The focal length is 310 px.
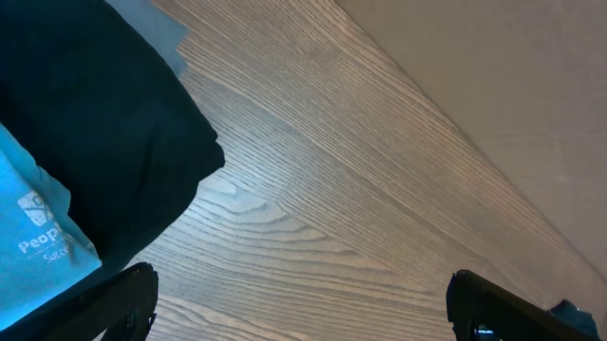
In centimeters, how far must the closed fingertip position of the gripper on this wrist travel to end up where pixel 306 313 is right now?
31.3

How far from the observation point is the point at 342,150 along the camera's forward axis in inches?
15.43

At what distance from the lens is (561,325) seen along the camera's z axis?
0.06m

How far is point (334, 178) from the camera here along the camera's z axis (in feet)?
1.27

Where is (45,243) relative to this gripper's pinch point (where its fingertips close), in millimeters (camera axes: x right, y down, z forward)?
(-144, 6, 74)

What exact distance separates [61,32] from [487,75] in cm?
42.1

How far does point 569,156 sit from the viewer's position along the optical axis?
456 mm

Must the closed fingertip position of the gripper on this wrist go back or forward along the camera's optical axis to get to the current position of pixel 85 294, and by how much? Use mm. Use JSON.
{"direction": "back", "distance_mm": 25}

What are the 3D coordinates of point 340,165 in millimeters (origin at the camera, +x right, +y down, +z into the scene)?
(45, -8, 391)

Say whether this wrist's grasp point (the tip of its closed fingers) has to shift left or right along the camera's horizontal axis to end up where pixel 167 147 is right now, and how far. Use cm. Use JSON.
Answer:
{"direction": "left", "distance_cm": 9.5}

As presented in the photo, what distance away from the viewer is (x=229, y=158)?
1.051 feet

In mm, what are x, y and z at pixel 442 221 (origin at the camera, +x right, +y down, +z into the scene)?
(224, 80, 498)

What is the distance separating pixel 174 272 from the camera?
29.7cm

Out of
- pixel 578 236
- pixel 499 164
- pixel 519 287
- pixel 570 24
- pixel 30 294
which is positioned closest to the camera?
pixel 30 294

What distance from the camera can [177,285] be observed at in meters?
0.30

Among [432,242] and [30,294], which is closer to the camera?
[30,294]

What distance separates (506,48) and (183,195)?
36.2 centimetres

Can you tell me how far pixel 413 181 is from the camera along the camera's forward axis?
1.507 ft

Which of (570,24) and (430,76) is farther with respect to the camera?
(430,76)

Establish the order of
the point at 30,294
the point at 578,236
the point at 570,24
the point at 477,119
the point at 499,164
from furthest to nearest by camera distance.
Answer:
the point at 578,236
the point at 499,164
the point at 477,119
the point at 570,24
the point at 30,294

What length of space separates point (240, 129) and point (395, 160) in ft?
0.76

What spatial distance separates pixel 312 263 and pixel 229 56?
0.836 feet

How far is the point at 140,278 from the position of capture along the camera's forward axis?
8.6cm

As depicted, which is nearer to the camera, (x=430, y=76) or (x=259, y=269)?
(x=259, y=269)

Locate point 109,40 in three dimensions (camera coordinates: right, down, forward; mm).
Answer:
(-119, -80, 186)

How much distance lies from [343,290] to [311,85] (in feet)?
0.86

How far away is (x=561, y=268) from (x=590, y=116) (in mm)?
546
